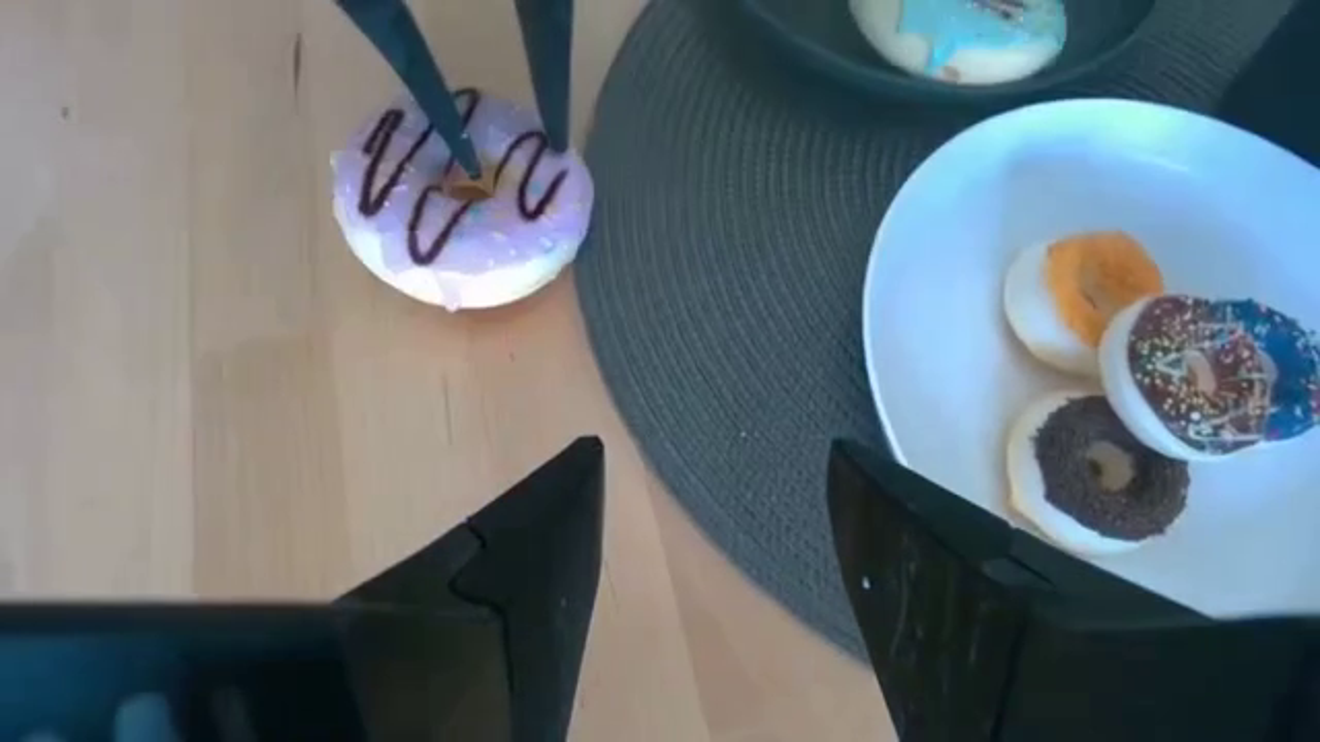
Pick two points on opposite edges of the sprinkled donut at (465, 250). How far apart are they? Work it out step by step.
Physical size ≈ 8.0 cm
Opposite edges: (377, 115), (545, 283)
Apparent size = √((545 - 377)² + (283 - 115)²) = 238 px
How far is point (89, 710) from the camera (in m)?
0.034
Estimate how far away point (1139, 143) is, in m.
0.250
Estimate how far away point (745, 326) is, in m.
0.235
